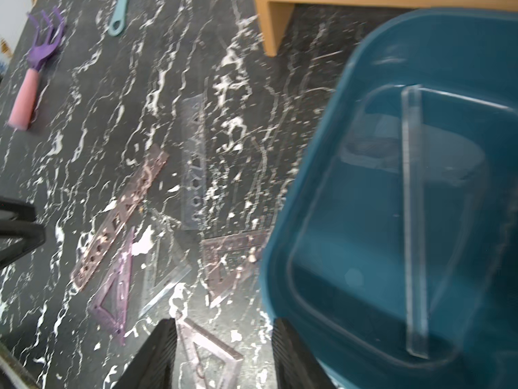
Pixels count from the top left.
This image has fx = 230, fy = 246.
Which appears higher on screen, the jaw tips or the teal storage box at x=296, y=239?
the teal storage box at x=296, y=239

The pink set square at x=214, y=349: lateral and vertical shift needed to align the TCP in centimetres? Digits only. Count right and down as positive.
(-1.2, +14.8)

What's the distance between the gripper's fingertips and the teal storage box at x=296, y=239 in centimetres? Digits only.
14.4

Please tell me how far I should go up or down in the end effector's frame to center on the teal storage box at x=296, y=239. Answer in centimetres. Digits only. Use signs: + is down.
+4.4

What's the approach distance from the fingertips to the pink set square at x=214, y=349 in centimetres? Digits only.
8.5

